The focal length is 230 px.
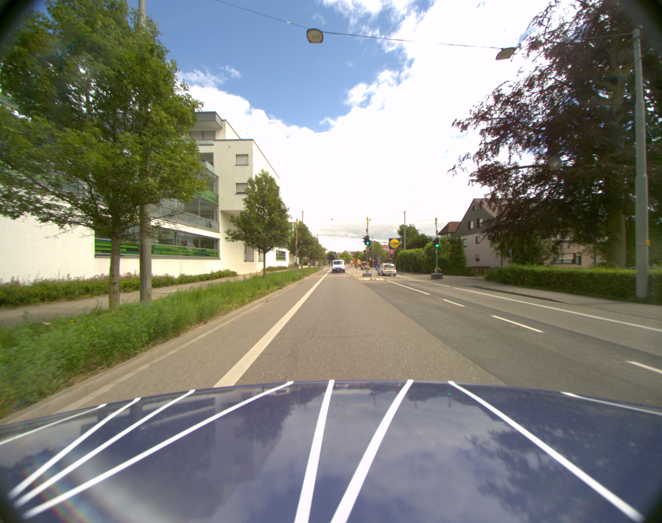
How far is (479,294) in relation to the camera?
13.9 metres

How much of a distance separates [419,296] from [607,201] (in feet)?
42.4

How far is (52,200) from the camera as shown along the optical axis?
14.2ft

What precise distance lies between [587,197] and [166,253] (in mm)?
28457

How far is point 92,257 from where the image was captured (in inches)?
444

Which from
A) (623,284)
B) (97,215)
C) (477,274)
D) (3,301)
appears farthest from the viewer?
(477,274)

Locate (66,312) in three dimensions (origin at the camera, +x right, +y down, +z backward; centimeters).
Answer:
(-895, 161, -783)

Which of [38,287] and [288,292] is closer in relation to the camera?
[38,287]

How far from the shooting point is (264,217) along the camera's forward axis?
617 inches

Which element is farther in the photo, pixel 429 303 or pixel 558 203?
pixel 558 203

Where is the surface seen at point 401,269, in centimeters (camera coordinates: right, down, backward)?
(1206, 86, -4065)

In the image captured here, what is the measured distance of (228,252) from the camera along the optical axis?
2528 cm

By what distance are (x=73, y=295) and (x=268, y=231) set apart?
9.07 metres

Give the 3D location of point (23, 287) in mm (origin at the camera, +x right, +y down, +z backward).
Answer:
(-11029, 824, -8311)

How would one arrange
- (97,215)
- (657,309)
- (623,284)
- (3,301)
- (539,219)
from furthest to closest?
1. (539,219)
2. (623,284)
3. (657,309)
4. (3,301)
5. (97,215)

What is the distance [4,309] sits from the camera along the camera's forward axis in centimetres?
734

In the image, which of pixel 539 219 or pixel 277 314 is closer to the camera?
pixel 277 314

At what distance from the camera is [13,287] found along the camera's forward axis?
25.0ft

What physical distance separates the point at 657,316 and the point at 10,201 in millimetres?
16538

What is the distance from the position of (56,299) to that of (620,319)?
775 inches

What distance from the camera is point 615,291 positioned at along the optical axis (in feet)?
30.5

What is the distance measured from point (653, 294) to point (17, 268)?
919 inches

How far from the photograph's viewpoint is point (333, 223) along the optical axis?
75.7ft
